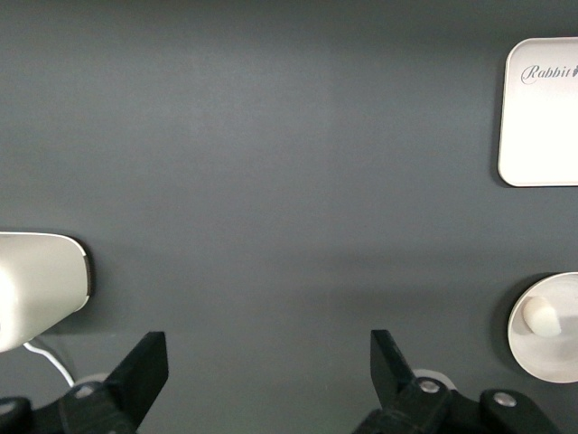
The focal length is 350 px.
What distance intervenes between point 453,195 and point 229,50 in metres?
0.421

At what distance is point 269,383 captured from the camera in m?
0.621

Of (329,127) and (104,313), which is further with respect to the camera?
(104,313)

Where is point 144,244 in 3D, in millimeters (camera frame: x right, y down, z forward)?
(-246, 40, 584)

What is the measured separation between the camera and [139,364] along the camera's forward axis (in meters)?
0.125

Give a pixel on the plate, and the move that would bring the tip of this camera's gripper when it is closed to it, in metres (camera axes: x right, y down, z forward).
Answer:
(560, 348), offset (0.475, 0.159, 0.437)

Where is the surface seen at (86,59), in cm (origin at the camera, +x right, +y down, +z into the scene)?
(-31.9, -25.0, 53.7)

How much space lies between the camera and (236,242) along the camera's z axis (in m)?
0.581

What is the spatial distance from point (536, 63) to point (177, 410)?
0.833 metres

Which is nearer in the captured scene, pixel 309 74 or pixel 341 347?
pixel 309 74

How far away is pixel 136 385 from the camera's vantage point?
12.3 cm

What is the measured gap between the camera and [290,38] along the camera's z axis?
20.87 inches

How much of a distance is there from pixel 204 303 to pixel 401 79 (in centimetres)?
48.5

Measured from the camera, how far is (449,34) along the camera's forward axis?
1.729 feet

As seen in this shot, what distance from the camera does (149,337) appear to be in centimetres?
14.3

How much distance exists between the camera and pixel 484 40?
0.528 m

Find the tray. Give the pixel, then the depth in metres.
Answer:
[542, 118], 0.543 metres

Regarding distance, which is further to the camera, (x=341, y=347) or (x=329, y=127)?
(x=341, y=347)

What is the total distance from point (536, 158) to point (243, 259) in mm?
499
